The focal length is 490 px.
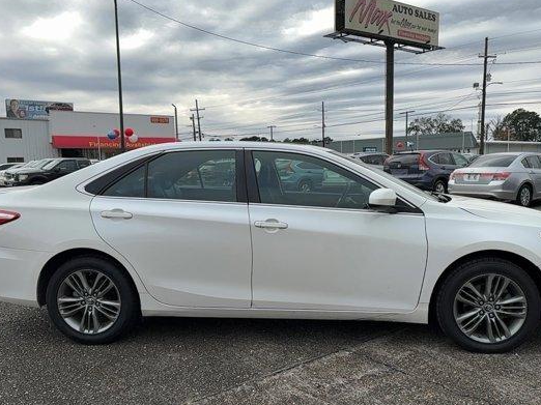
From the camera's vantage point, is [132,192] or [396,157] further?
[396,157]

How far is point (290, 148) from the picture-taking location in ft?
12.6

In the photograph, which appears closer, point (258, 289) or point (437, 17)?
point (258, 289)

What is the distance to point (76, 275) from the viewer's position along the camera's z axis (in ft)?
12.4

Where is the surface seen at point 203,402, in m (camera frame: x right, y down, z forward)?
(-0.40, 1.20, 2.94)

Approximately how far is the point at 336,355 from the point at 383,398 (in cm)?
65

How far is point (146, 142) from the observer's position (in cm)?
5406

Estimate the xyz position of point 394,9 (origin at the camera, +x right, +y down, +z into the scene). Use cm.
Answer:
(917, -1423, 3659)

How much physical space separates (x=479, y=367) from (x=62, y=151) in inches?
2186

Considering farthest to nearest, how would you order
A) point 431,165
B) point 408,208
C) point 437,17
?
point 437,17
point 431,165
point 408,208

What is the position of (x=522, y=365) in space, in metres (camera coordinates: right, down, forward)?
(1.74, 1.12, 3.30)

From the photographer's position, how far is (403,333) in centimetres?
392

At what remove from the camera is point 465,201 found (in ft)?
13.4

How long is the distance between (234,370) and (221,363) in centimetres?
16

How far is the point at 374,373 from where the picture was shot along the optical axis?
10.7 feet

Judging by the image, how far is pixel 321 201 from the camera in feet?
11.9

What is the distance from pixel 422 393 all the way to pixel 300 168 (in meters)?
1.78

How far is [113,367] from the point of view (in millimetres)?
3455

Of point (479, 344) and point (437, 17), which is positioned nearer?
point (479, 344)

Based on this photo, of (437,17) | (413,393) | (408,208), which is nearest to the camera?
(413,393)

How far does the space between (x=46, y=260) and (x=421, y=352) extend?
289 centimetres

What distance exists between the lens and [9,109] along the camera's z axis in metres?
79.2

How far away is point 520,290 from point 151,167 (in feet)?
9.46
